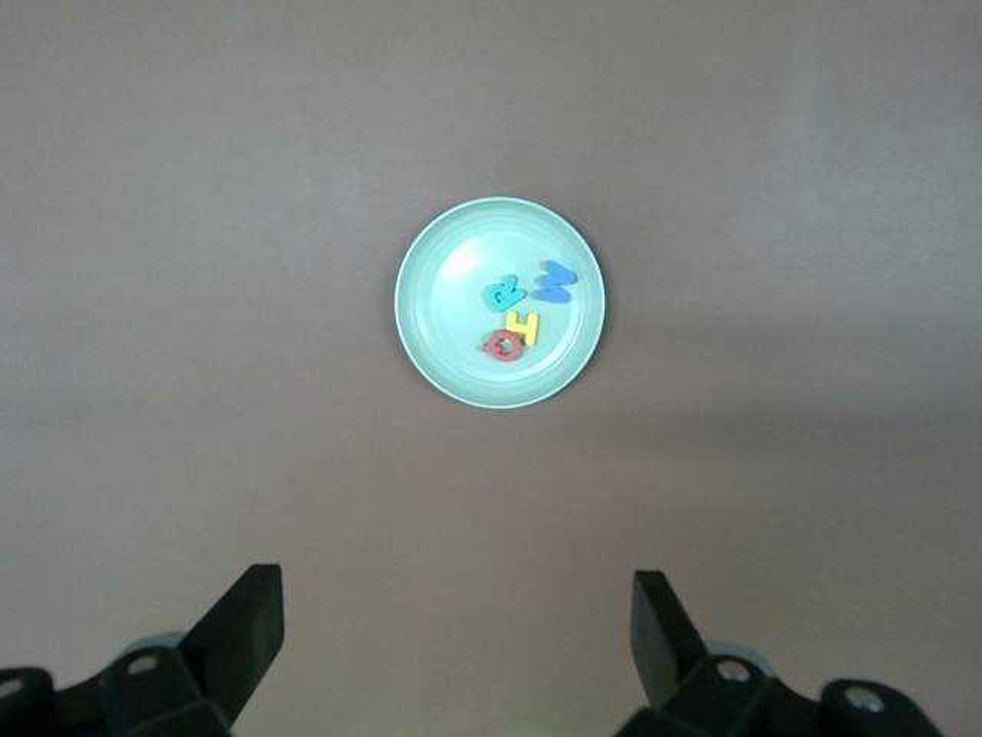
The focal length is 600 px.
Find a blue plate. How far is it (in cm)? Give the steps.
Location: (499, 284)
Edges: (426, 377), (573, 229)
Size in the image = sqrt((573 - 426)^2 + (377 - 229)^2) = 209 px
Physical size ≈ 19.8 cm
Depth = focal length * physical size / size in the image = 600 * 19.8 / 209 = 56.8 cm
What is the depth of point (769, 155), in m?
0.55
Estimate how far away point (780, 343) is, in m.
0.58
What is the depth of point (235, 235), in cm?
58.7
